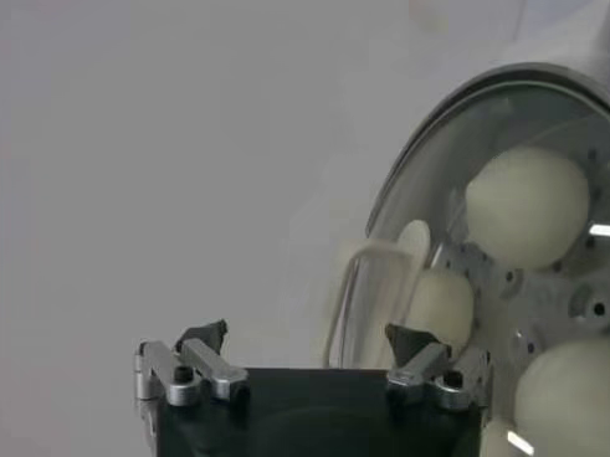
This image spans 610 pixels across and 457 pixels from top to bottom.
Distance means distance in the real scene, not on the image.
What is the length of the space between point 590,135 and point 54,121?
53.5 centimetres

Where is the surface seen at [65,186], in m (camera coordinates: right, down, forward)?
(-0.295, -0.051, 0.490)

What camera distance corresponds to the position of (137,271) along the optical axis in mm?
509

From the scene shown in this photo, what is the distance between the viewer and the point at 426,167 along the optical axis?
31.4 centimetres

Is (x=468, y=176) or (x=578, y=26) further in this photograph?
(x=468, y=176)

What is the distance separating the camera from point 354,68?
1.768ft

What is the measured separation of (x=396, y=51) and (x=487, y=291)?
1.225ft

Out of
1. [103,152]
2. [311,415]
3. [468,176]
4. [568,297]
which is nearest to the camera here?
[311,415]

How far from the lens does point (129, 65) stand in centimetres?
49.2

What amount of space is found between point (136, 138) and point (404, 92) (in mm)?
354

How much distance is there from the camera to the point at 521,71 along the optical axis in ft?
0.674

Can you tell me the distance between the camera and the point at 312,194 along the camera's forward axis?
54.0 centimetres

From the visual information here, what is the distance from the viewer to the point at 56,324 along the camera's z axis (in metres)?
0.497

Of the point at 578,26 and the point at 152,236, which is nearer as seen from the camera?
the point at 578,26

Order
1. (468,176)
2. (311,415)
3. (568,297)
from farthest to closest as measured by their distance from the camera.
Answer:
(468,176), (568,297), (311,415)

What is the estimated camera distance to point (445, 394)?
0.477 feet

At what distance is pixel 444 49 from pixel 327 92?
17.3 cm

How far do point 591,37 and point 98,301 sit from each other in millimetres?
534

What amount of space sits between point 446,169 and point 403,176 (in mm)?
32

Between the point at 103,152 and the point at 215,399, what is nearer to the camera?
the point at 215,399

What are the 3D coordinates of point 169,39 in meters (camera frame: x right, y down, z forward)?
(-0.168, -0.234, 0.498)

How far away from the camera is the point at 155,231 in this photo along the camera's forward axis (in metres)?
0.510

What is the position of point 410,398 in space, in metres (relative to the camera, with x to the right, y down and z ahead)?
(0.038, 0.061, 0.148)
